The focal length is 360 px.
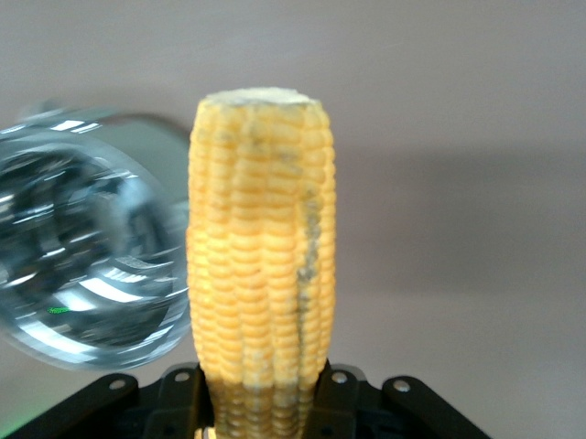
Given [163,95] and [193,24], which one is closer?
[193,24]

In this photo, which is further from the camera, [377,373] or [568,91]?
[377,373]

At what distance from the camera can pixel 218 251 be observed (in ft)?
0.338

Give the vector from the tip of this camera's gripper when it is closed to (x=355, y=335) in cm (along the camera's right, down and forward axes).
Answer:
(9.0, 9.0, 30.0)

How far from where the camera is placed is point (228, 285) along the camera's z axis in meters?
0.105

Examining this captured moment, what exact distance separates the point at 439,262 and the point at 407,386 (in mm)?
334

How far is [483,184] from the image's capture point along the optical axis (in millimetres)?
376

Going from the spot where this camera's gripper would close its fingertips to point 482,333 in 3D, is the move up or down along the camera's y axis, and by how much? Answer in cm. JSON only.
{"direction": "down", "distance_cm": 8.1}

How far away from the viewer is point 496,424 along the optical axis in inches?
19.19

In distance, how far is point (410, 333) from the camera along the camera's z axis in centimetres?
45.3

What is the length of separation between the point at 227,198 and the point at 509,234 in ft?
1.283

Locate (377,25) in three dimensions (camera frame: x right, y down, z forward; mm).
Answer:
(79, -188, 336)

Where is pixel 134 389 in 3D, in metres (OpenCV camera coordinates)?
(-0.051, 0.053, 0.111)

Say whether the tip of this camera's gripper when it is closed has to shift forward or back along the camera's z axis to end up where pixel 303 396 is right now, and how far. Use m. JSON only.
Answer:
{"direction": "back", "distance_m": 0.048}

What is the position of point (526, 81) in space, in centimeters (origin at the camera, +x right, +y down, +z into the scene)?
(22.2, -13.4, 33.7)

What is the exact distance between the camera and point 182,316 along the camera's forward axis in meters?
0.379

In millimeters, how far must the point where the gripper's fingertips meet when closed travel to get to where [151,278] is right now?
277

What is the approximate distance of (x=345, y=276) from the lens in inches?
17.16

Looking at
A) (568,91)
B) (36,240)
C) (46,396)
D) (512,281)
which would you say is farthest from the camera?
(46,396)

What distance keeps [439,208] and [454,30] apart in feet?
0.578

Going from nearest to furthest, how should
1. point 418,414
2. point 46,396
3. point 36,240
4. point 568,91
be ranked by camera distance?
1. point 418,414
2. point 568,91
3. point 36,240
4. point 46,396

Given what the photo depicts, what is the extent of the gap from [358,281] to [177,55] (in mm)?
326

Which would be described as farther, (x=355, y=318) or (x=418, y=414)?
(x=355, y=318)

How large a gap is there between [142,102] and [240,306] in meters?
0.360

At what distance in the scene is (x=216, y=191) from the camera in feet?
0.326

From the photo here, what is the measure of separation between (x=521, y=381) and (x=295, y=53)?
49.2 centimetres

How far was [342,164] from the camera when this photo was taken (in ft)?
1.272
